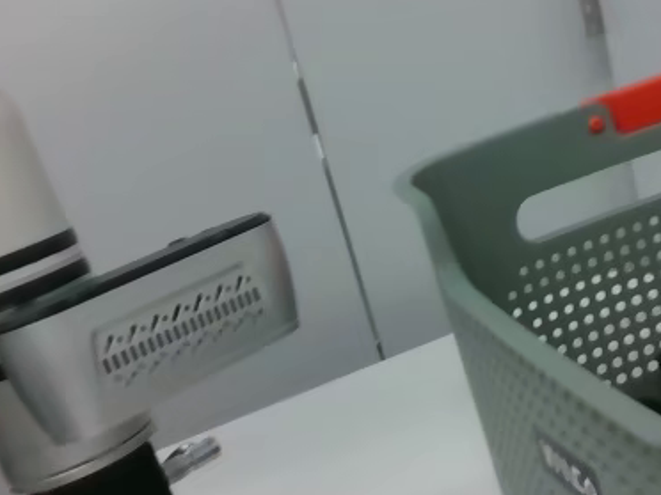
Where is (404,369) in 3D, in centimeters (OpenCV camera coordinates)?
(5.3, 8.9, 77.8)

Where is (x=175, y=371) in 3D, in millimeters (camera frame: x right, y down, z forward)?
(-52, 42, 369)

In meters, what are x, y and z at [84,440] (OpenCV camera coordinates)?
(-0.083, 0.066, 0.372)

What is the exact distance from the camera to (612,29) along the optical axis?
32.09 inches

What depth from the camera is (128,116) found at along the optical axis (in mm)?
824

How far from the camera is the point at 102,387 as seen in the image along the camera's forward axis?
1.178ft

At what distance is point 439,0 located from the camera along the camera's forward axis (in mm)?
833

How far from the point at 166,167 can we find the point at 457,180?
0.35 m

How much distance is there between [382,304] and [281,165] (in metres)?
0.14

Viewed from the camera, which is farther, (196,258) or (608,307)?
(608,307)

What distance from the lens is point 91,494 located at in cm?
38.3

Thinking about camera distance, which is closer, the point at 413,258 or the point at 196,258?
the point at 196,258

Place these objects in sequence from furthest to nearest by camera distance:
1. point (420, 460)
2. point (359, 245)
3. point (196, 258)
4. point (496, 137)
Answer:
point (359, 245) > point (420, 460) > point (496, 137) > point (196, 258)

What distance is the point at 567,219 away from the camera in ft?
2.91

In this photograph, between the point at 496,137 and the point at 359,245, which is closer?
the point at 496,137

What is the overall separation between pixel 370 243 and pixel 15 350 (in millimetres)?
542

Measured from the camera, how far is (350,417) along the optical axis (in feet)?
2.40

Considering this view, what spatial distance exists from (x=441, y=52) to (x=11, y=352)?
1.830 feet

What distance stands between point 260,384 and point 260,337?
20.55 inches

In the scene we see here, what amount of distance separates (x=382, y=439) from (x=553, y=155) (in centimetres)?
23.0

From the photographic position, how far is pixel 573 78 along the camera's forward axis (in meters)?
0.86

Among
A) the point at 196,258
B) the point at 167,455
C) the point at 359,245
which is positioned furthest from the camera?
the point at 359,245

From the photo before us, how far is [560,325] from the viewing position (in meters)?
0.59
